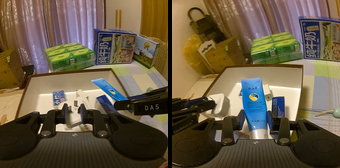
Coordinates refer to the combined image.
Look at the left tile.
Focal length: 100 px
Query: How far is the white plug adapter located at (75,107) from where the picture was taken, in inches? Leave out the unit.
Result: 6.7
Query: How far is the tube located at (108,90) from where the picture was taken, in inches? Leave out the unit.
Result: 8.5
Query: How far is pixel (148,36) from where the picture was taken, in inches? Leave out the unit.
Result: 26.7
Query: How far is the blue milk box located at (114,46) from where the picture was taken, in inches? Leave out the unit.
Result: 21.7
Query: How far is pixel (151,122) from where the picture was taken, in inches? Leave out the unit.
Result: 12.5
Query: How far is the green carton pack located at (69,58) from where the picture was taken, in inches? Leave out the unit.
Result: 19.9
